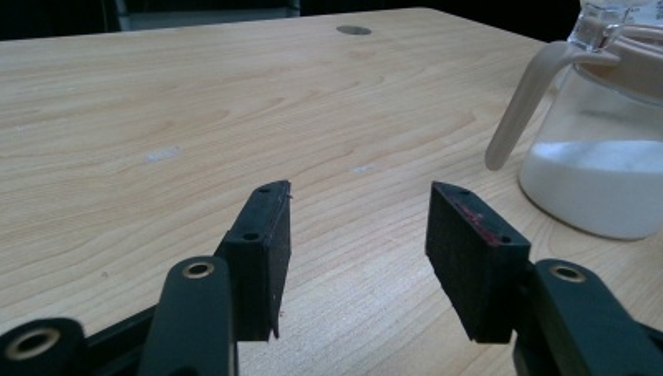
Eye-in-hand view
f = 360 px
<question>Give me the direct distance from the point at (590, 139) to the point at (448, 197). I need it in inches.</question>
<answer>About 5.5 inches apart.</answer>
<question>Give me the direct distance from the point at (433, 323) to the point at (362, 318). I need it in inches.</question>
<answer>About 1.2 inches apart.</answer>
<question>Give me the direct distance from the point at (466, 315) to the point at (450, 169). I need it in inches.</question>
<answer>About 6.7 inches apart.</answer>
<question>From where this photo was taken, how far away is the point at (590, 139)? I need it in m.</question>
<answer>That's 0.183 metres.</answer>
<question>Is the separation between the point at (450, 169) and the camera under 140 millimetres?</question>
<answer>Nope.</answer>
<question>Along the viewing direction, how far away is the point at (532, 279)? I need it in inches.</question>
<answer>2.7 inches.</answer>
